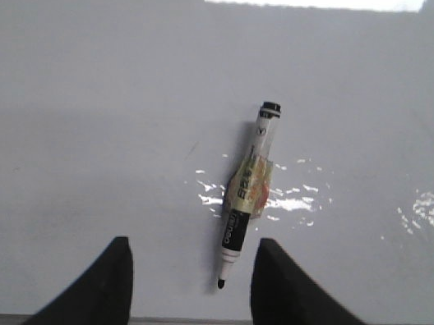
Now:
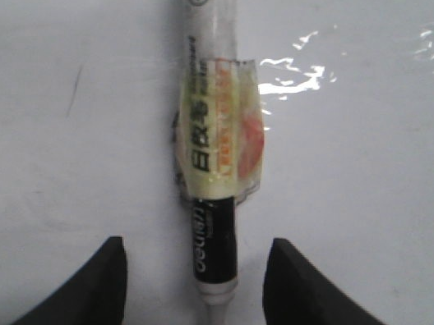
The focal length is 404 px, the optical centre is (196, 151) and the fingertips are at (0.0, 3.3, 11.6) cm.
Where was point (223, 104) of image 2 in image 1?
[257, 174]
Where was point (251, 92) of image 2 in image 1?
[269, 174]
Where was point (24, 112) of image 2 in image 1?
[166, 152]
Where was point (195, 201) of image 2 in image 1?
[233, 210]
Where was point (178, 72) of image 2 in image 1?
[238, 157]
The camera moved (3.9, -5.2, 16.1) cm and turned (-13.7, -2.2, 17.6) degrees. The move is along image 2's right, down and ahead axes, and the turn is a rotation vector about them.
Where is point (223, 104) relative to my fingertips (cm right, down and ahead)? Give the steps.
Match in image 1: (257, 174)
Lens distortion: small
With the camera's turn undone = (257, 174) rotated by (13.7, 2.2, -17.6) degrees = (263, 55)
Parallax in y = 55 - 104 = -49 px
Pixels from centre = 55 - 151 = -96 px
Depth = (focal length * move down - pixels from centre * move ahead) / parallax = (404 * (-5.2) - (-96) * 16.1) / (-49) = (-2100.8 - (-1545.6)) / (-49) = -555.2 / (-49) = 11.3 cm
Right of the camera = (x - centre x) * depth / focal length = (223 - 196) * 11.3 / 404 = 0.8 cm
Down from the camera = (y - centre y) * depth / focal length = (104 - 151) * 11.3 / 404 = -1.3 cm
From the fingertips = (right, down, depth) - fingertips = (0.8, -1.3, 11.3) - (0.0, 3.3, 11.6) = (0.8, -4.6, -0.3) cm
If I closed now, would that point be between the fingertips? no
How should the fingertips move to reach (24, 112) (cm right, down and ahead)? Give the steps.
Match in image 1: (166, 152)
Lens distortion: small
With the camera's turn undone = (166, 152) rotated by (13.7, 2.2, -17.6) degrees = (168, 62)
Parallax in x = 168 - 24 = 144 px
Pixels from centre = 168 - 196 = -28 px
Depth = (focal length * move right - pixels from centre * move ahead) / parallax = (404 * 3.9 - (-28) * 16.1) / 144 = (1575.6 - (-450.8)) / 144 = 2026.4 / 144 = 14.1 cm
Right of the camera = (x - centre x) * depth / focal length = (24 - 196) * 14.1 / 404 = -6.0 cm
Down from the camera = (y - centre y) * depth / focal length = (112 - 151) * 14.1 / 404 = -1.4 cm
From the fingertips = (right, down, depth) - fingertips = (-6.0, -1.4, 14.1) - (0.0, 3.3, 11.6) = (-6.0, -4.7, 2.5) cm
If I closed now, would that point be between the fingertips? no
